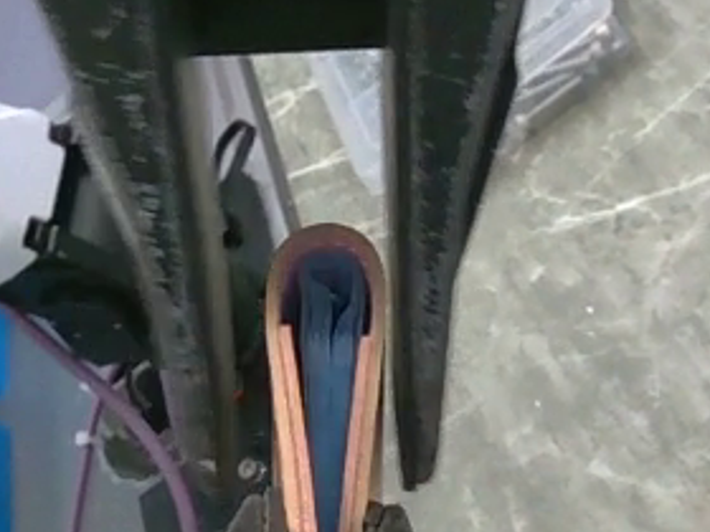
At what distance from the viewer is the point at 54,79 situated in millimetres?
792

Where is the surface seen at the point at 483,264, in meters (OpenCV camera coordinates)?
(0.058, 0.000, 0.503)

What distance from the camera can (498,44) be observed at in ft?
0.464

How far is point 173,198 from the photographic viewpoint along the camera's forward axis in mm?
141

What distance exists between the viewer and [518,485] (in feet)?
1.447

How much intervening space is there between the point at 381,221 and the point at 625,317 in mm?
152

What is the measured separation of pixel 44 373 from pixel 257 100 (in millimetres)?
207

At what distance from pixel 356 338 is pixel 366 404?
0.011m

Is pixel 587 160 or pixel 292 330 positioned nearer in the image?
pixel 292 330

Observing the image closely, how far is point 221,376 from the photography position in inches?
5.87

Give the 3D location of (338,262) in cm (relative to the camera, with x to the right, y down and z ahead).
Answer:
(-0.2, 0.0, 15.1)

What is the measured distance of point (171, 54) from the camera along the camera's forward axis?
138mm

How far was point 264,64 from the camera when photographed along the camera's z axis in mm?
664

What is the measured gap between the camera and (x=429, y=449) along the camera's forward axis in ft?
0.502

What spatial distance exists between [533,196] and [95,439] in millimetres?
276

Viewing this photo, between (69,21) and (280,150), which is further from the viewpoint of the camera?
(280,150)

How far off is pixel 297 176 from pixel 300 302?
1.505 feet

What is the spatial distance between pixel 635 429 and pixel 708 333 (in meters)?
0.046

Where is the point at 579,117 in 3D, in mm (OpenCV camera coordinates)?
(102, -66, 506)

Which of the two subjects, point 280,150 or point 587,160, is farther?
point 280,150

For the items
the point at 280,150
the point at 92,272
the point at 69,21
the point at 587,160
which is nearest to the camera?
the point at 69,21

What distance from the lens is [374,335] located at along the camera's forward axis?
146 millimetres

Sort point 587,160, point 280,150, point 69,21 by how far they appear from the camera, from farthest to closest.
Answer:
point 280,150 > point 587,160 > point 69,21
